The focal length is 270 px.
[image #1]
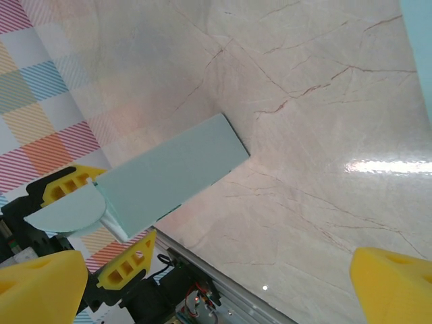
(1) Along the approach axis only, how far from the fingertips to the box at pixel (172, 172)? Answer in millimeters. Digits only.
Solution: 80
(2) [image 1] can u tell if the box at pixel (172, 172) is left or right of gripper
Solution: left
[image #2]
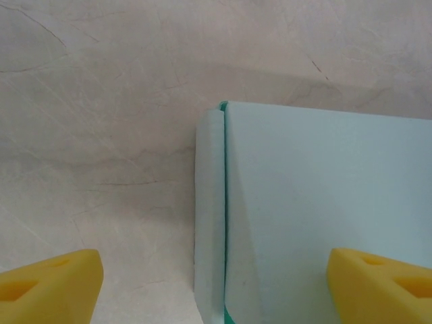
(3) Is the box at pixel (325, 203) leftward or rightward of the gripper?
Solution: right
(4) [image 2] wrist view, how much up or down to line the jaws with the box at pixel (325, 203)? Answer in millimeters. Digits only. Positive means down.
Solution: -10
